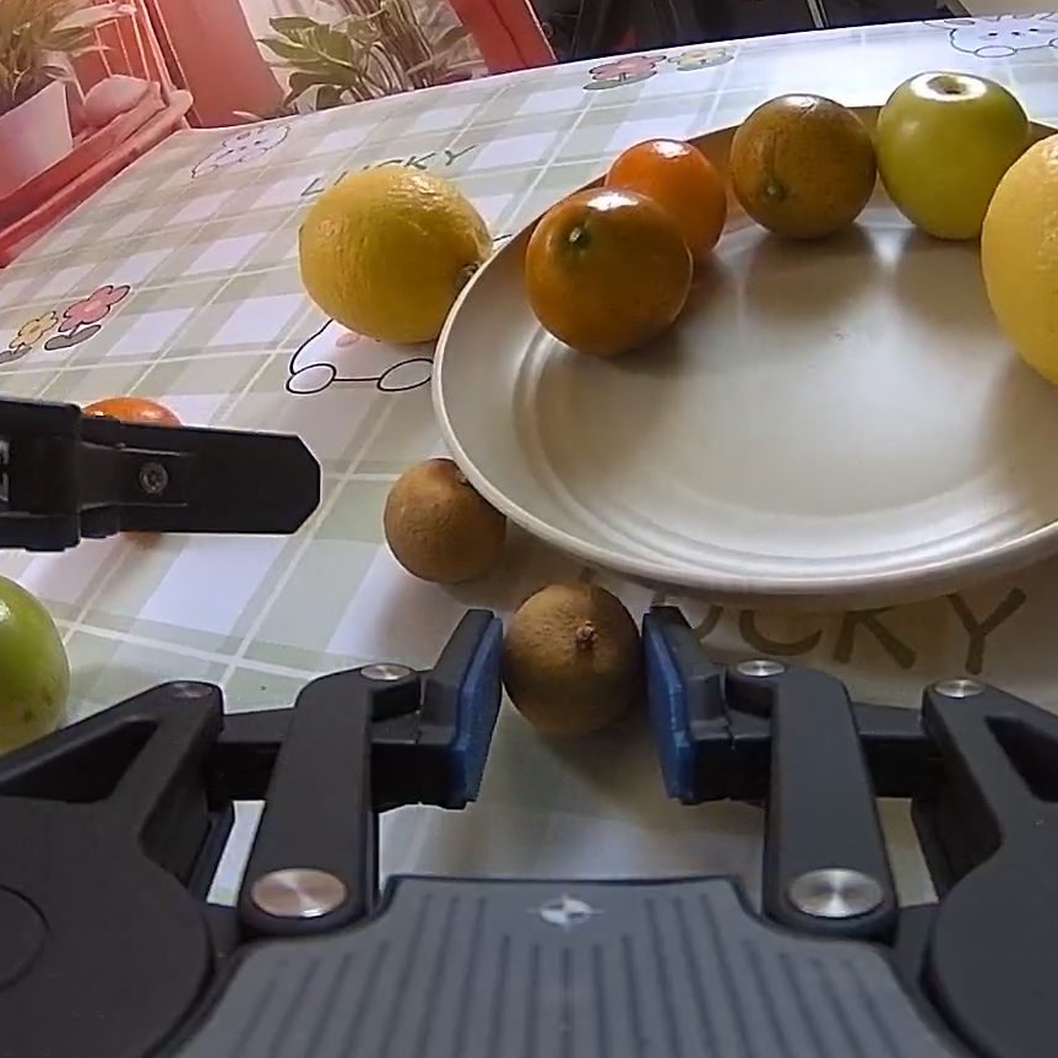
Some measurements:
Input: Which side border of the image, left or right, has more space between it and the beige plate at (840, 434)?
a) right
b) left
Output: b) left
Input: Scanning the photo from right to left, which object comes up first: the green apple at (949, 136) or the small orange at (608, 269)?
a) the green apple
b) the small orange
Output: a) the green apple
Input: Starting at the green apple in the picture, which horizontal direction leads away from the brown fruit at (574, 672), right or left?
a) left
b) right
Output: b) right
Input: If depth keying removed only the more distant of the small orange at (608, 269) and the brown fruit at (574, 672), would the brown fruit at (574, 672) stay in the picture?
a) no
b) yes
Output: b) yes
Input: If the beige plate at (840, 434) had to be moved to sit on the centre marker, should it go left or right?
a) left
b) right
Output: a) left
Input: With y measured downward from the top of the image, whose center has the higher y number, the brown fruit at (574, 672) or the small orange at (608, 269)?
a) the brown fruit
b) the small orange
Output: a) the brown fruit
